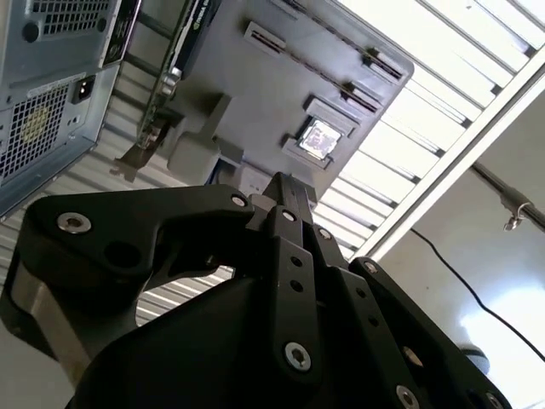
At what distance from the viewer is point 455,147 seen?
14.61 inches

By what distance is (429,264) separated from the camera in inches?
59.80

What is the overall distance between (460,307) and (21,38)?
193.9 cm

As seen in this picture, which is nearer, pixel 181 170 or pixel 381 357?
pixel 381 357

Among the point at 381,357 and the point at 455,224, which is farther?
the point at 455,224

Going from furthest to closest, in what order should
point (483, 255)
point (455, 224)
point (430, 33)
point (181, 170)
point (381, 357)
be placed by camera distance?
point (483, 255) → point (455, 224) → point (430, 33) → point (181, 170) → point (381, 357)

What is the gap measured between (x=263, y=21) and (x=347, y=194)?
0.684 ft

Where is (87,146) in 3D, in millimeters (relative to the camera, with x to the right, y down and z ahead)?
(-193, -60, 350)

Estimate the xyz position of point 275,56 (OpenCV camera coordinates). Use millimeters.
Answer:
(4, -139, 317)

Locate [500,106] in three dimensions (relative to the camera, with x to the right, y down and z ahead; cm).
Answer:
(23.7, -10.2, 34.6)

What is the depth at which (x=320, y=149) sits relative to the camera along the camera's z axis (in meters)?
0.35

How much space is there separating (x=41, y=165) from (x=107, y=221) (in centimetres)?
27.5

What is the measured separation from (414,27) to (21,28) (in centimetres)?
30.3

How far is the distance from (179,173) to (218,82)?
140 mm

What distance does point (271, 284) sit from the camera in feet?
0.26

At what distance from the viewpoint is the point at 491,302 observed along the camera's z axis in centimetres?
166.4

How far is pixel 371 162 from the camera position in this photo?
380 millimetres

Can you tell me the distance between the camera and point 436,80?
33.3cm

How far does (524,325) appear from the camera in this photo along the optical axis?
176.0 centimetres

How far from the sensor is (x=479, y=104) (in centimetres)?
34.6

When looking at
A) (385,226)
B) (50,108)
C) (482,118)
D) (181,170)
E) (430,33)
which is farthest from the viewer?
(385,226)

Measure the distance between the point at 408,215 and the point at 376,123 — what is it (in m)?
0.13
